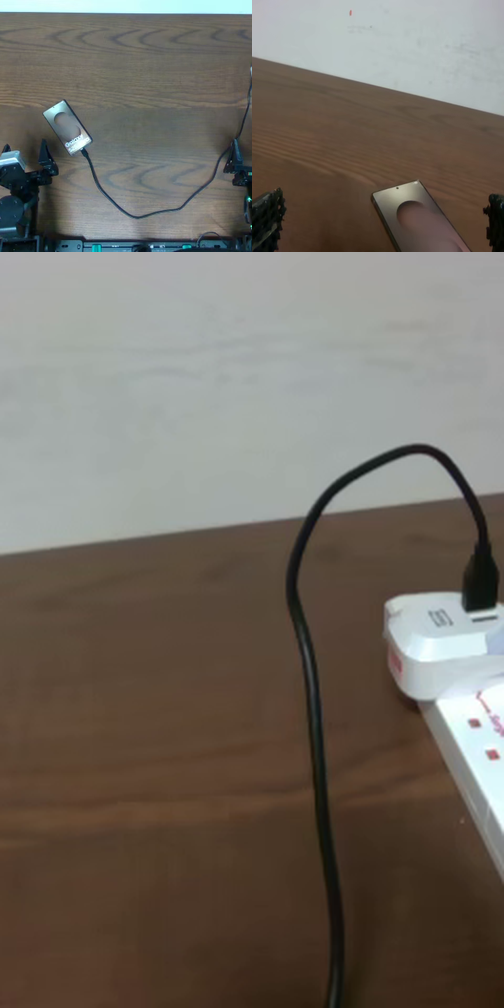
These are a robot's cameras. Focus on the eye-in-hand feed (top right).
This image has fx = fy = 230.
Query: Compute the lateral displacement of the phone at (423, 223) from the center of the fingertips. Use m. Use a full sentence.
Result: To be in line with the phone at (423, 223), the fingertips should slide 0.042 m right.
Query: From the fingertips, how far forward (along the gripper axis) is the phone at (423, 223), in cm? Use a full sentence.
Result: The phone at (423, 223) lies ahead of the gripper tips, along the gripper axis, by 13.1 cm.
